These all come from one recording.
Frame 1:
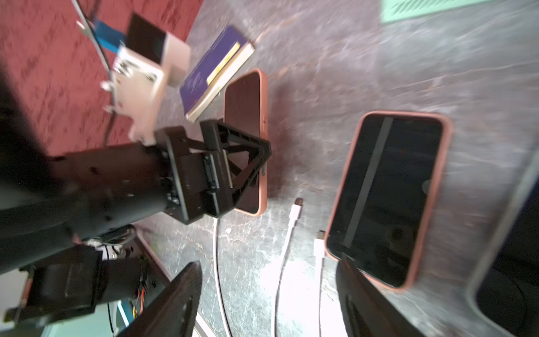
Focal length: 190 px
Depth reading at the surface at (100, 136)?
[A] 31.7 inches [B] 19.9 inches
B

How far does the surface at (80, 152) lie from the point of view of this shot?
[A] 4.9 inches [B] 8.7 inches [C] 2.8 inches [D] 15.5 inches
A

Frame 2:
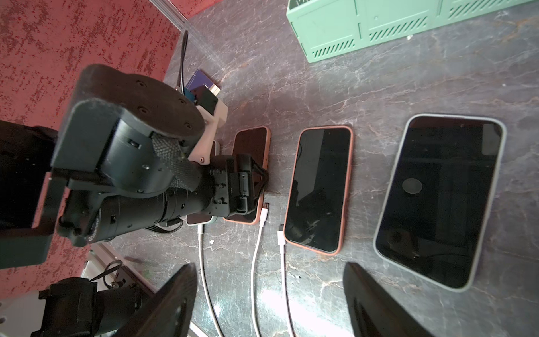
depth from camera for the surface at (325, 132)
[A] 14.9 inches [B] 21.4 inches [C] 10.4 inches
C

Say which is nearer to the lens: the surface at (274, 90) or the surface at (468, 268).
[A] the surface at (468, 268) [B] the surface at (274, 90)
A

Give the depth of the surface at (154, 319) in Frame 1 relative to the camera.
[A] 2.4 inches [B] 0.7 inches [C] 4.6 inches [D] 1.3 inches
A

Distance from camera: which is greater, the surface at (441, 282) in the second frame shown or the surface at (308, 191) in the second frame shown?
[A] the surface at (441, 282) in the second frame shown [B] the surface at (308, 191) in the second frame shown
B

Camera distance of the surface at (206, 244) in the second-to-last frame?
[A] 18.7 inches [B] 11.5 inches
B

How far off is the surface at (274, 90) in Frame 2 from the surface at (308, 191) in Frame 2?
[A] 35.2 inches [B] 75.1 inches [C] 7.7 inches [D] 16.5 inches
C

